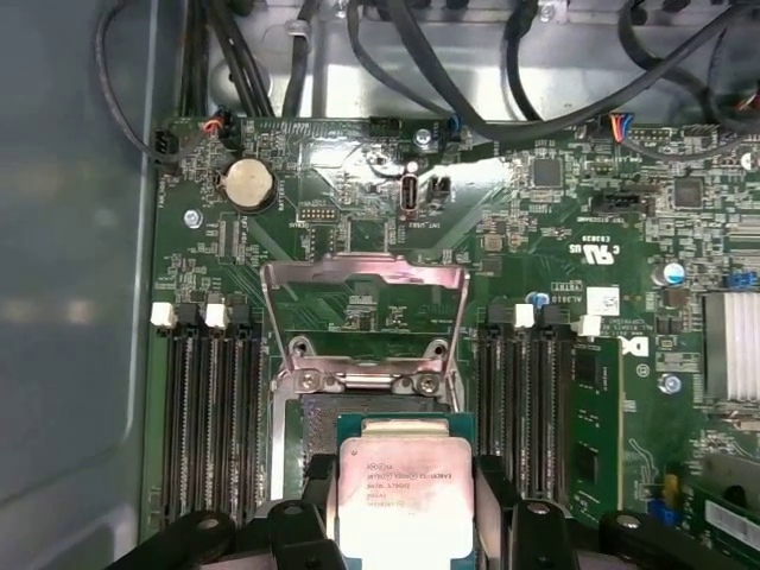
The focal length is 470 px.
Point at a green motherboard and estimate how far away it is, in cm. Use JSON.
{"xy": [597, 406], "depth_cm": 16.4}
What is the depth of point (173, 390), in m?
0.188
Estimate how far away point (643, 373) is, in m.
0.188
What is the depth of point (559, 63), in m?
0.211
